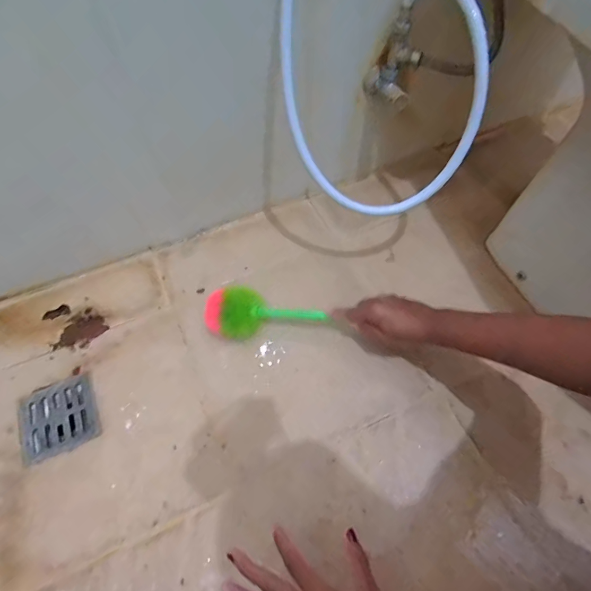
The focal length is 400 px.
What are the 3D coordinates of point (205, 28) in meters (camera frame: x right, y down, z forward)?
(-0.119, -0.353, 0.529)

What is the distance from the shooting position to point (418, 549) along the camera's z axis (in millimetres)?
469

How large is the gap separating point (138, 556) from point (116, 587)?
0.119 ft

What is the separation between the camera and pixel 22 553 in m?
0.469

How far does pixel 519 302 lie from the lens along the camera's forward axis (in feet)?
2.079

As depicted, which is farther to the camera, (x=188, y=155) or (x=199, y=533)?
(x=188, y=155)

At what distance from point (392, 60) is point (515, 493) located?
0.598m

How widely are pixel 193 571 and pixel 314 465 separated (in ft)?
0.588

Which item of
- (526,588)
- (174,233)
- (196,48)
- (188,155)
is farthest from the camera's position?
(174,233)

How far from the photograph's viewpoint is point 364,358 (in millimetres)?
579

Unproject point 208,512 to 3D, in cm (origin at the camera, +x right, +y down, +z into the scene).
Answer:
(-10.5, 26.2, 48.4)

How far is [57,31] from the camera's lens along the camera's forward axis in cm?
53.2

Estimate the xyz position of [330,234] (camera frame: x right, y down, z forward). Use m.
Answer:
(0.061, -0.108, 0.708)

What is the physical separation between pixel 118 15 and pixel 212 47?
129mm

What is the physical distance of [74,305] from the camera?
0.644m

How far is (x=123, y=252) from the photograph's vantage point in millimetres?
689

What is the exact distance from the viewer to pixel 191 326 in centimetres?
61.6

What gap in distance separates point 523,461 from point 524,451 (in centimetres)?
1.2

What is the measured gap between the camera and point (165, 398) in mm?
562

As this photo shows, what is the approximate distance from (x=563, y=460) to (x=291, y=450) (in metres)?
0.352

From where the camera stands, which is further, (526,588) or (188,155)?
(188,155)

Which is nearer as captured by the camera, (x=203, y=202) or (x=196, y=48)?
(x=196, y=48)

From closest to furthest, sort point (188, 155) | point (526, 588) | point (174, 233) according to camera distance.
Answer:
point (526, 588)
point (188, 155)
point (174, 233)
